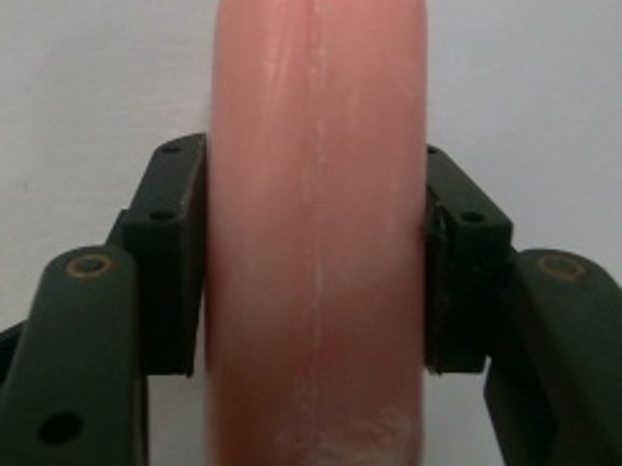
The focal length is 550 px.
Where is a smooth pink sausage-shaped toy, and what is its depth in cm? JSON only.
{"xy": [316, 172], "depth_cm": 7.6}
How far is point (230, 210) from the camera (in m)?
0.081
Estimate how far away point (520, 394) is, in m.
0.071
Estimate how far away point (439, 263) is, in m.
0.079
